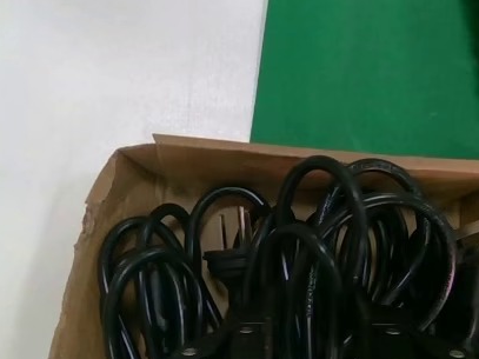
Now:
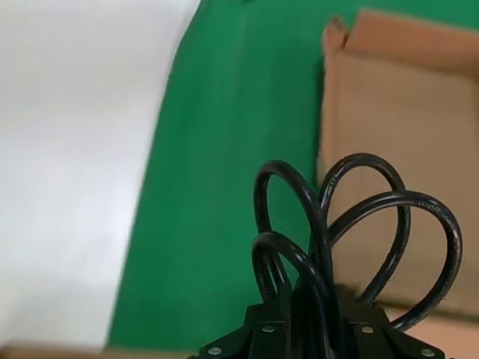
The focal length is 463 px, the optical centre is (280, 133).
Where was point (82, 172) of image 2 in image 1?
out of view
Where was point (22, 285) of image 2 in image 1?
[148, 110]
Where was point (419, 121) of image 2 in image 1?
out of view
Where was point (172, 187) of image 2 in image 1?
[301, 11]
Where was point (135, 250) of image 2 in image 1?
[268, 74]
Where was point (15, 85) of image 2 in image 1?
out of view
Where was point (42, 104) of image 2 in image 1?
out of view
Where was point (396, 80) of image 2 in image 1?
out of view
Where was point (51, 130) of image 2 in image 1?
out of view
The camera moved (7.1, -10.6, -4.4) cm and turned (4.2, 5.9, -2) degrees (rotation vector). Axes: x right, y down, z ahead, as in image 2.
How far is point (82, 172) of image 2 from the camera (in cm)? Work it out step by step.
In image 1: out of view, so can't triangulate
Depth by eye ≈ 37.2 cm
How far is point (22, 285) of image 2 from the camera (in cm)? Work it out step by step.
In image 1: (148, 110)
Lens distortion: small
With the camera's turn undone = (148, 110) rotated by (-4.2, -5.9, 2) degrees = (95, 138)
Shift in y = 138 − 285 = -147 px
Pixels from centre = 138 − 133 = 5 px
Depth = (focal length × move down − pixels from centre × move ahead) / shift = (463 × (-10.6) − 5 × (-4.4)) / (-147) = (-4907.8 − (-22)) / (-147) = -4885.8 / (-147) = 33.2 cm
